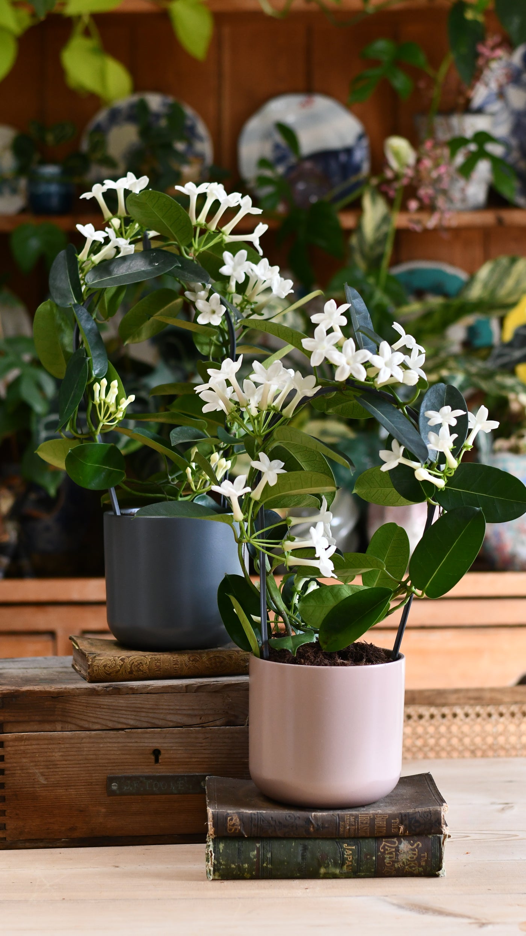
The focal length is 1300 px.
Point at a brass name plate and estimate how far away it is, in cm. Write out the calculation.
Pixel: (155, 784)
Opposite edges: (106, 786), (204, 782)
Size in the image = √((204 − 106)² + (786 − 782)²) = 98 px
Physical size ≈ 8.7 cm
Depth = focal length × physical size / size in the image = 1300 × 8.7 / 98 = 115.4 cm
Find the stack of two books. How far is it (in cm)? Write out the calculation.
Pixel: (324, 835)
Opposite edges: (208, 835), (446, 833)
Size in the image = √((446 − 208)² + (835 − 833)²) = 238 px
Physical size ≈ 19.2 cm
Depth = focal length × physical size / size in the image = 1300 × 19.2 / 238 = 104.9 cm
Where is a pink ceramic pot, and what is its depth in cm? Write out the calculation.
Pixel: (326, 731)
Opposite edges: (249, 733), (402, 731)
Size in the image = √((402 − 249)² + (733 − 731)²) = 153 px
Physical size ≈ 12.3 cm
Depth = focal length × physical size / size in the image = 1300 × 12.3 / 153 = 104.5 cm
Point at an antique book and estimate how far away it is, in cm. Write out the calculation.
Pixel: (324, 824)
Opposite edges: (208, 812), (446, 811)
Size in the image = √((446 − 208)² + (812 − 811)²) = 238 px
Physical size ≈ 19.2 cm
Depth = focal length × physical size / size in the image = 1300 × 19.2 / 238 = 104.9 cm
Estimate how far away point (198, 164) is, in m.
2.689
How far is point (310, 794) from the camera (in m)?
1.048
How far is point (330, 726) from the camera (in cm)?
103.6
